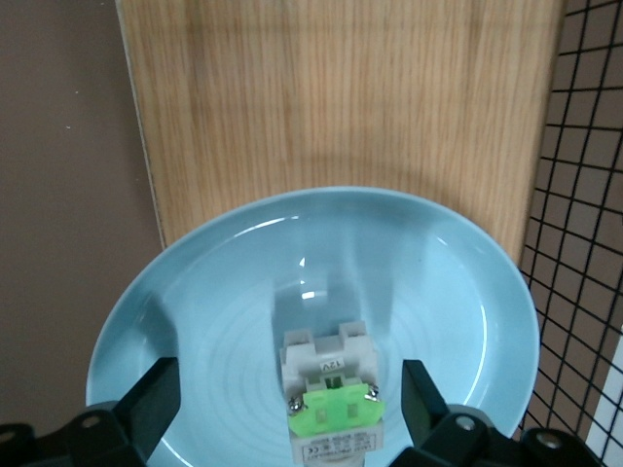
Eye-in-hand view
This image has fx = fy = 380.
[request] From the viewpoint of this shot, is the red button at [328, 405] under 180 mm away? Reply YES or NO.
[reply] YES
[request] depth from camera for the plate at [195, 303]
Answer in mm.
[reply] approx. 139 mm
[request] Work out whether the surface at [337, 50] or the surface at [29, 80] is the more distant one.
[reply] the surface at [29, 80]
